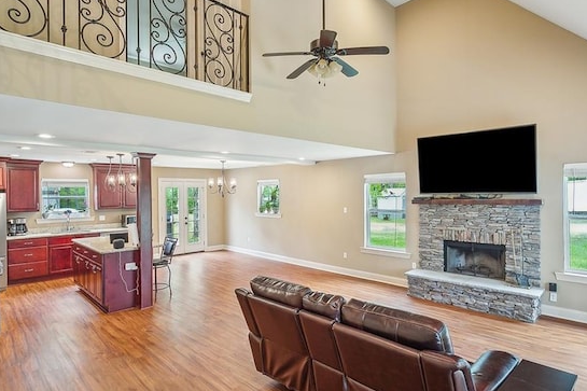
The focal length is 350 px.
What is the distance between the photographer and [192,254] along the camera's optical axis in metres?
10.2

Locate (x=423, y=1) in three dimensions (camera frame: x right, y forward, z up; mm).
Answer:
(2361, 6310, 3510)

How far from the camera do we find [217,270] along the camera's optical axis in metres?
8.16

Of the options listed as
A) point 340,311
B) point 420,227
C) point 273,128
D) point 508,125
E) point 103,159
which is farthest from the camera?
point 103,159

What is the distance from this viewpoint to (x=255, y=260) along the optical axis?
9.39 metres

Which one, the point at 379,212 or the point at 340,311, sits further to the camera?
the point at 379,212

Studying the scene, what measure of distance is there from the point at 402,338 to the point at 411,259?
178 inches

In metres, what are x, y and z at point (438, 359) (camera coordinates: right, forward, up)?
(0.84, 2.04, -0.94)

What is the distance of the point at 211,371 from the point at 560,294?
4773 mm

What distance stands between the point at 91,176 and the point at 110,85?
21.2 ft

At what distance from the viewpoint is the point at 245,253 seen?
10.3 metres

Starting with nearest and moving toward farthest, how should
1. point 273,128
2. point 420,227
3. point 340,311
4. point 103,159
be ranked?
1. point 340,311
2. point 273,128
3. point 420,227
4. point 103,159

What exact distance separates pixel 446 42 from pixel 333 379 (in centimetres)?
572

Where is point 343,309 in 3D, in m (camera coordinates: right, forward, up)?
(0.37, 2.63, -0.85)

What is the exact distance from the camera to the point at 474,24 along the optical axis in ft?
18.6

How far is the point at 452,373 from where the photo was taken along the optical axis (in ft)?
6.52

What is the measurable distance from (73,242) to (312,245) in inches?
193

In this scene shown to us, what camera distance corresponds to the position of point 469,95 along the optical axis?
5749 millimetres

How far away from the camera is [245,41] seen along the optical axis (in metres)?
4.25

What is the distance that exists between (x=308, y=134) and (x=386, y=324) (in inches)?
120

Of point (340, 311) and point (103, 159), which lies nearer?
point (340, 311)

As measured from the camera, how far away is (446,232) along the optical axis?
19.5 ft

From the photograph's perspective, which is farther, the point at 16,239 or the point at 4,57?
the point at 16,239
